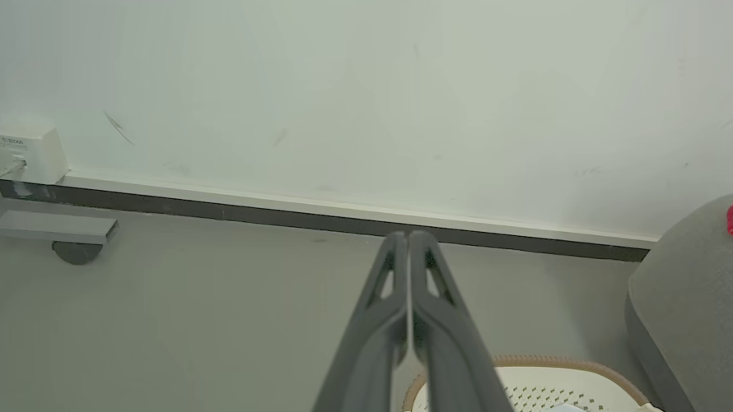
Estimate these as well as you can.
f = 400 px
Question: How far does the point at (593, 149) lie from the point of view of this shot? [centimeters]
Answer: About 71.8 centimeters from the camera.

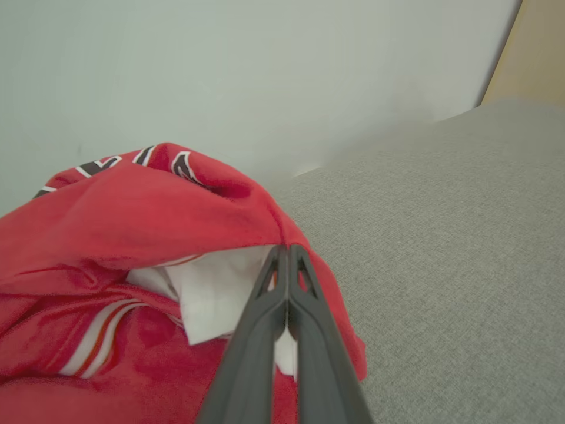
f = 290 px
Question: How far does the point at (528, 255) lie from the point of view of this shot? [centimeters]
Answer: About 19.2 centimeters from the camera.

